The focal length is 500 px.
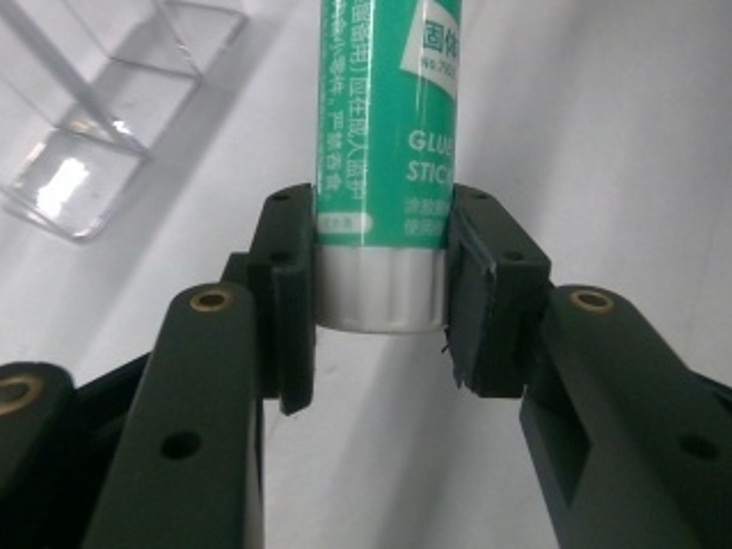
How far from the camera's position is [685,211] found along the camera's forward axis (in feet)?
0.455

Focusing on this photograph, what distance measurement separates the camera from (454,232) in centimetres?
7.3

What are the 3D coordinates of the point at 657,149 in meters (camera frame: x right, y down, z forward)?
(0.085, -0.036, 0.148)

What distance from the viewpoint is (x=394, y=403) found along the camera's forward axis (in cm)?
13.7

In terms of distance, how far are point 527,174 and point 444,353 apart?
0.198 ft

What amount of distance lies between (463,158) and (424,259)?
0.319ft

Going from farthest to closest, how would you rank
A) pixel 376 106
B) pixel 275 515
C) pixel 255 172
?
pixel 255 172, pixel 275 515, pixel 376 106

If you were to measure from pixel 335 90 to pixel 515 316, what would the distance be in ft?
0.128

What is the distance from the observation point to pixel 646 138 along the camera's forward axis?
0.150 meters

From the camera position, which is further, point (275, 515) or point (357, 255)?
point (275, 515)

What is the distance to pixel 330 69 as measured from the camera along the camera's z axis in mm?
69

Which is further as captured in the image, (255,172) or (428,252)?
(255,172)

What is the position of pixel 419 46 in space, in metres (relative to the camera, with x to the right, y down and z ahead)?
(0.007, -0.030, 0.066)

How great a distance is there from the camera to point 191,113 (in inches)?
7.60

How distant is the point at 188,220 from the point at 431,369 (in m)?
0.103

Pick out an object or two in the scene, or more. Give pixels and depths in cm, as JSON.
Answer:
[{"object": "stick", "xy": [383, 138], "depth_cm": 6.7}]

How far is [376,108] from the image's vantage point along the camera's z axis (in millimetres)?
67

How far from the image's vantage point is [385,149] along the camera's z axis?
6.7cm
